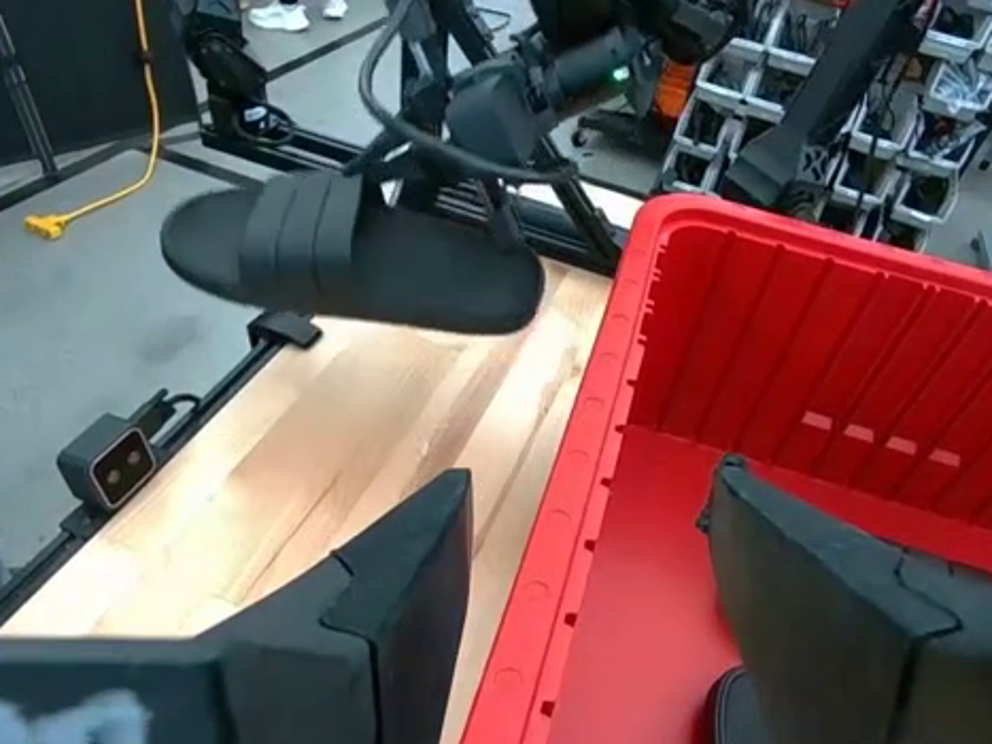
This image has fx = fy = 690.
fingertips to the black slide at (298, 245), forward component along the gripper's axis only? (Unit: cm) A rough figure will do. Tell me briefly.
35 centimetres along the approach axis.
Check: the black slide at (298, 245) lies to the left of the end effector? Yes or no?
yes
